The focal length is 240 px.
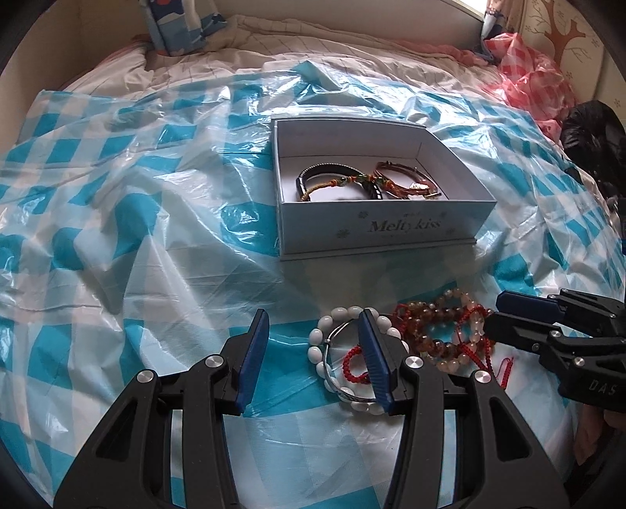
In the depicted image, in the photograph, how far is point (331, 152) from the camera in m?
0.25

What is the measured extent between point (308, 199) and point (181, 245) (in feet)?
0.34

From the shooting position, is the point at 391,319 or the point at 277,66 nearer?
the point at 391,319

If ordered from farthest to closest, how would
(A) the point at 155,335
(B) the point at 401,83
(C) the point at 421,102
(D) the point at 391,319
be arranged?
(B) the point at 401,83, (C) the point at 421,102, (D) the point at 391,319, (A) the point at 155,335

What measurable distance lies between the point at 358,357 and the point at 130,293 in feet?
0.48

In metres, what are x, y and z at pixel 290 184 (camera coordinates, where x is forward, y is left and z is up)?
(0.219, 0.019, 0.066)

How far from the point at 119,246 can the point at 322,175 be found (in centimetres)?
19.4

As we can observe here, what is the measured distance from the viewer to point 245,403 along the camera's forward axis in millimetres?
69

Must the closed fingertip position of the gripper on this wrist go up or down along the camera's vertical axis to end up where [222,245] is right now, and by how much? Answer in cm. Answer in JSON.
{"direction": "up", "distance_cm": 4.1}

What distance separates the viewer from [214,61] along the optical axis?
0.49 metres

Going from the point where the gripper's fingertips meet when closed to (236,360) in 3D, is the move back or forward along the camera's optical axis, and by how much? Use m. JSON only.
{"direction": "back", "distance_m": 0.051}

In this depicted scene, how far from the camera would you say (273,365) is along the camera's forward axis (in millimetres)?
127

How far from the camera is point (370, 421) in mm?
107

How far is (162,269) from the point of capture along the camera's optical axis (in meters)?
0.13

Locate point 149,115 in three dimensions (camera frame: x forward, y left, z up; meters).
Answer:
(0.293, 0.277, 0.239)

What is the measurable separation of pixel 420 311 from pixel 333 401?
8.2 centimetres

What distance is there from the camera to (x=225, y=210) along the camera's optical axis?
18.7 cm

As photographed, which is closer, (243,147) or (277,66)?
(243,147)

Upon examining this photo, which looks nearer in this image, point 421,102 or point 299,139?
point 299,139

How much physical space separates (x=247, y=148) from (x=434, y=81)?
71.0 centimetres

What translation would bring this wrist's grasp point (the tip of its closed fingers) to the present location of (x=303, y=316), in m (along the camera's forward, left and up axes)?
(0.013, 0.004, -0.003)

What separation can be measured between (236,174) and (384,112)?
29.8 cm

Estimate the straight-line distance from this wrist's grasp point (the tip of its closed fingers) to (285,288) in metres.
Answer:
0.03

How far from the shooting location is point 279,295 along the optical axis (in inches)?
5.78

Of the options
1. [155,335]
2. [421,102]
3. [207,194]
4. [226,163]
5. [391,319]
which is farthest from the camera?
[421,102]

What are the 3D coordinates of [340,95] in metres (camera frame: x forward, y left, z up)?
(0.363, -0.053, 0.285)

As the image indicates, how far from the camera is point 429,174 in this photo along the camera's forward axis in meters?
0.25
